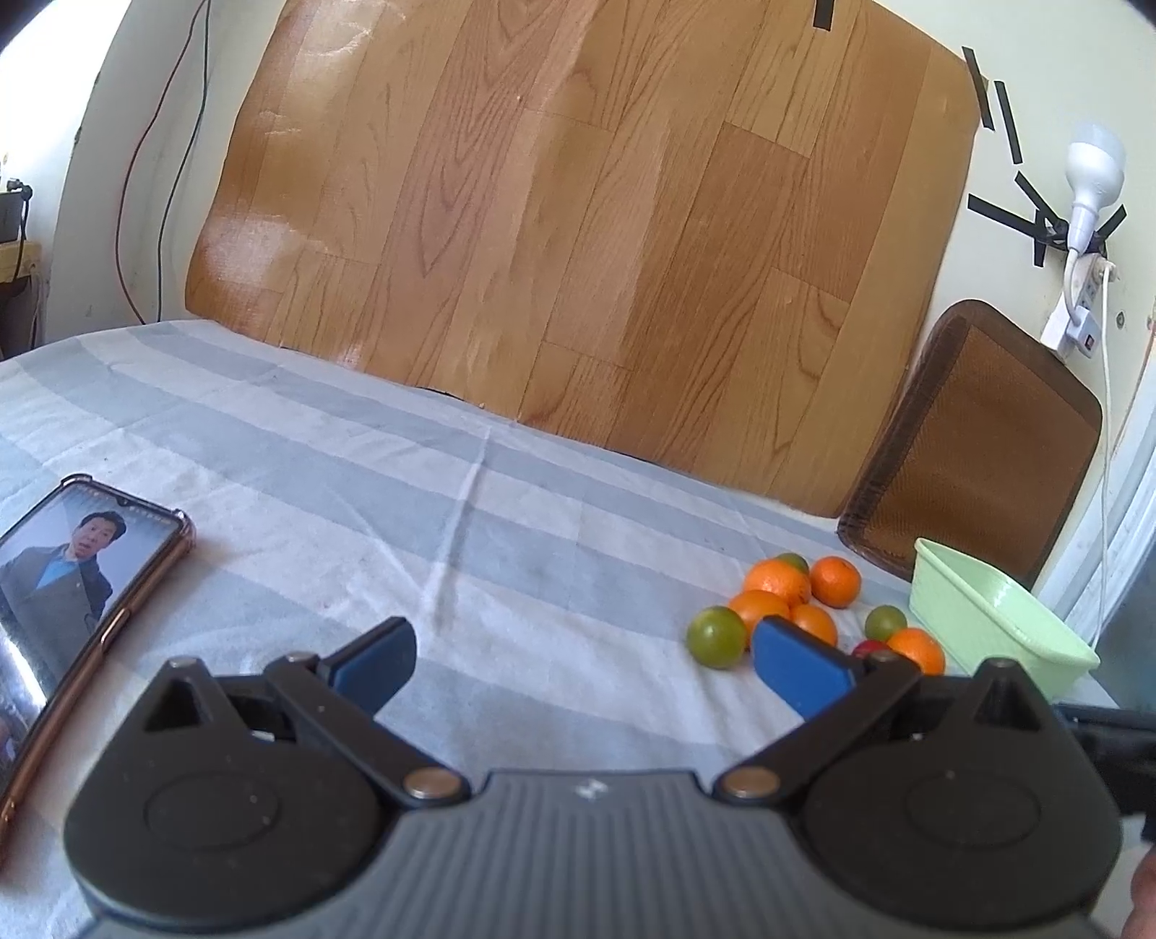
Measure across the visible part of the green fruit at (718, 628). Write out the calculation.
Physical size ≈ 2.8 cm
Endpoints: (706, 666), (726, 606)
Size in pixels = √((726 - 706)² + (666 - 606)²) = 63 px
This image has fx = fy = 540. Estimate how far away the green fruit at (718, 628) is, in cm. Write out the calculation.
Distance = focal length × physical size / size in pixels = 540 × 2.8 / 63 = 24.0 cm
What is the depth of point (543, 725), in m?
0.171
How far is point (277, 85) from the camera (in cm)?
36.8
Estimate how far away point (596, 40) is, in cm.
36.4
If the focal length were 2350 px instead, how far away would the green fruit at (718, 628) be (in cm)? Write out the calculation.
Distance = focal length × physical size / size in pixels = 2350 × 2.8 / 63 = 104.4 cm
